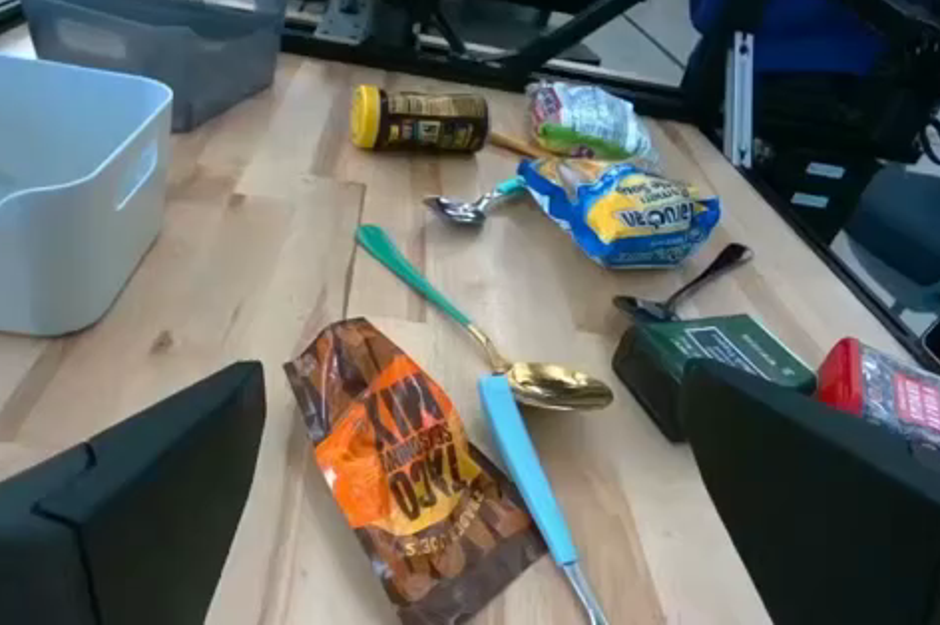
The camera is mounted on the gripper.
- If the yellow lid and the orange-brown snack packet located at (x=427, y=498) were slid sideways until both sat on one line of sight from the camera, which would be hidden behind the other, the yellow lid or the orange-brown snack packet located at (x=427, y=498)? Answer in JSON.
- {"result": "the yellow lid"}
- If the gripper shifted slightly right, as seen from its camera, would its distance to the yellow lid become smaller or larger? Answer in JSON.
- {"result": "larger"}
- Would a camera move just long enough to touch the yellow lid be too short to touch the orange-brown snack packet located at (x=427, y=498)? Answer in JSON.
- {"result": "no"}
